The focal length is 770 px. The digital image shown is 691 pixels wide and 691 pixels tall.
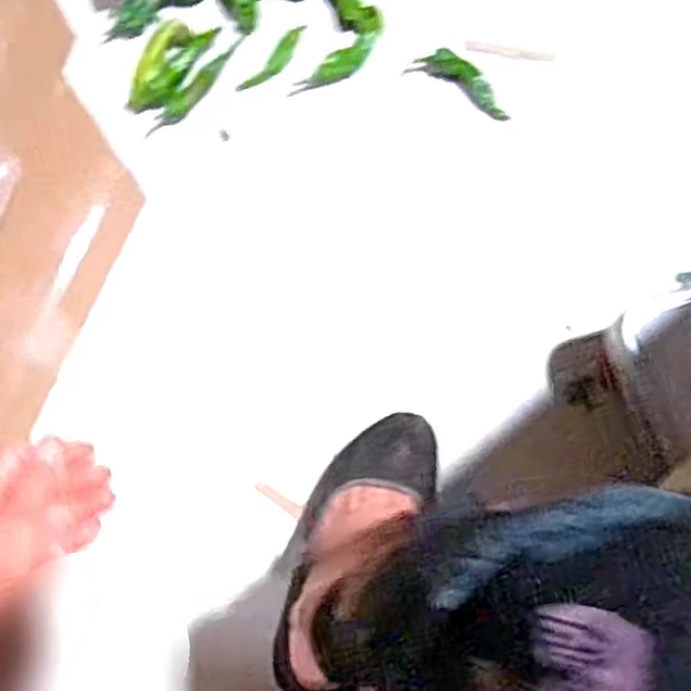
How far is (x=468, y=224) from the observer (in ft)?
2.333

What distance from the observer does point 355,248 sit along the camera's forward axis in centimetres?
72.7

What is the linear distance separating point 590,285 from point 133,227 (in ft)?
1.398

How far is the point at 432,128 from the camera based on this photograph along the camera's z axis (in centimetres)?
74.0

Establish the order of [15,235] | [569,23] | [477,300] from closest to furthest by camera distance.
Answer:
[15,235], [477,300], [569,23]

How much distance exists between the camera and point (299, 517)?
642mm

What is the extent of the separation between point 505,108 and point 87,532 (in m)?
0.536

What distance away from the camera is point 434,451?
638 mm

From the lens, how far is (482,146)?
0.727 metres

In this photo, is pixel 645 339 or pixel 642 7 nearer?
pixel 645 339

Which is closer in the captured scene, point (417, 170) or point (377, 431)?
point (377, 431)

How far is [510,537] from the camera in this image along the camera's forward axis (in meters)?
0.265

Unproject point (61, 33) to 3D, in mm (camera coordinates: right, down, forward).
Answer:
(-195, -215, 548)

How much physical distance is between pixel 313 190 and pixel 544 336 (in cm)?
26.0

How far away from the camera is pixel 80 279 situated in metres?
0.678

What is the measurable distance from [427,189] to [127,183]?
0.894ft

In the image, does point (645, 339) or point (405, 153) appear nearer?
point (645, 339)

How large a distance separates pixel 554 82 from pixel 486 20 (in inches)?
3.93

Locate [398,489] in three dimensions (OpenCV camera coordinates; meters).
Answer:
(0.043, 0.116, 0.613)

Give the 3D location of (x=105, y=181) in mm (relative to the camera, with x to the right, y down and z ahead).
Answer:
(-202, -138, 666)

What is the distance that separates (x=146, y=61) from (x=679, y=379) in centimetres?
58.2

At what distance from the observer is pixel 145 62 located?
2.552ft

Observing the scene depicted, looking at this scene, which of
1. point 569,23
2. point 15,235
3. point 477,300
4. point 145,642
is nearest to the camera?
point 15,235
